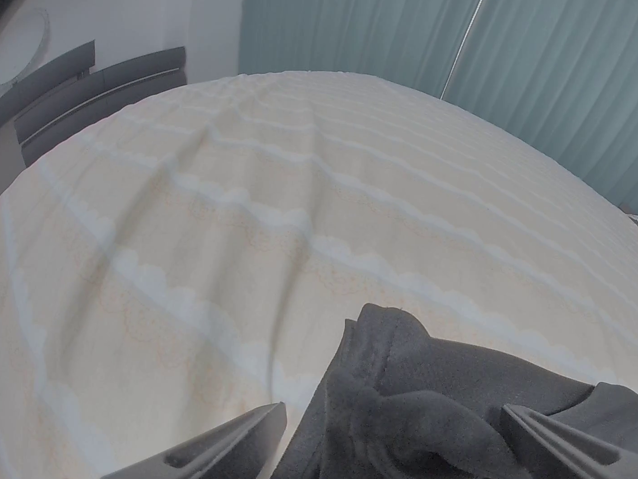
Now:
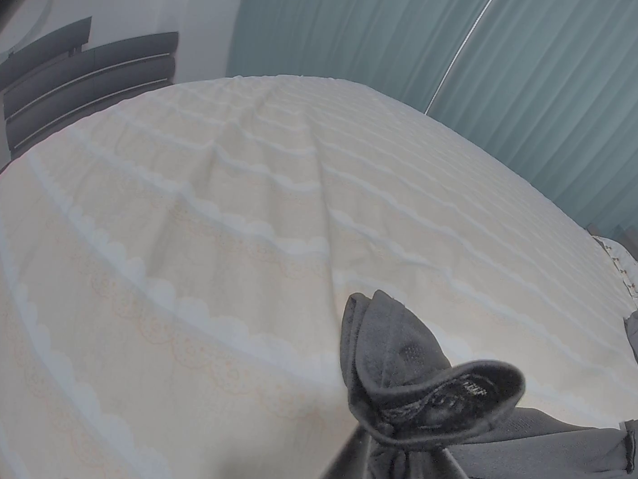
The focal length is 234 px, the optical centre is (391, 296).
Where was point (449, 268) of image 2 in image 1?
[476, 231]
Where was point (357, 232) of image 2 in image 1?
[360, 193]
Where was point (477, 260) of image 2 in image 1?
[508, 226]
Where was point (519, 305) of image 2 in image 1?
[563, 276]
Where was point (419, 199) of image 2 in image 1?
[435, 165]
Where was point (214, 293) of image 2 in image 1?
[178, 260]
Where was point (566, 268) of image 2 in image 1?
[607, 242]
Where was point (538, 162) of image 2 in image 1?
[562, 140]
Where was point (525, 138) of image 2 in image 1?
[546, 117]
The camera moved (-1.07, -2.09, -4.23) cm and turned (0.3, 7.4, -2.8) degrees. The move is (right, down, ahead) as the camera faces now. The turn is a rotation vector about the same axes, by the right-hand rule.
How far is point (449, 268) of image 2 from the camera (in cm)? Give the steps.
Same point in image 1: (476, 231)
Lens distortion: small
With the camera's turn undone = (476, 231) rotated by (-0.3, -7.4, 2.8) degrees = (446, 238)
Disparity in y = 238 − 268 = -30 px
Pixels from centre = 238 − 296 = -58 px
Depth = (focal length × move down − pixels from centre × move ahead) ÷ disparity = (234 × (-2.09) − (-58) × (-4.23)) ÷ (-30) = (-489.06 − 245.34) ÷ (-30) = -734.4 ÷ (-30) = 24.5 cm
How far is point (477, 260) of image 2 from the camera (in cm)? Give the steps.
Same point in image 1: (508, 226)
Lens distortion: too large to triangulate
Depth by eye ≈ 26.8 cm
